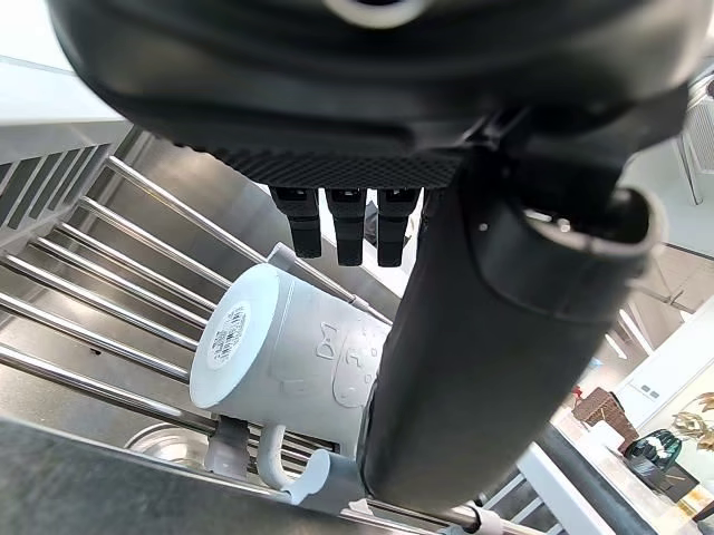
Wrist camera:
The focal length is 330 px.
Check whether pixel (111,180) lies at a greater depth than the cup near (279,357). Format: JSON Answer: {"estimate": true}
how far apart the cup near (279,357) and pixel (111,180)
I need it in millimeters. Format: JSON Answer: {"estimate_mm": 274}
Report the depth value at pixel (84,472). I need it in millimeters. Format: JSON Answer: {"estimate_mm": 78}
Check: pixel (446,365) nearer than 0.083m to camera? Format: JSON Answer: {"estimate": true}
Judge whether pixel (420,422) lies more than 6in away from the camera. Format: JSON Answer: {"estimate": false}
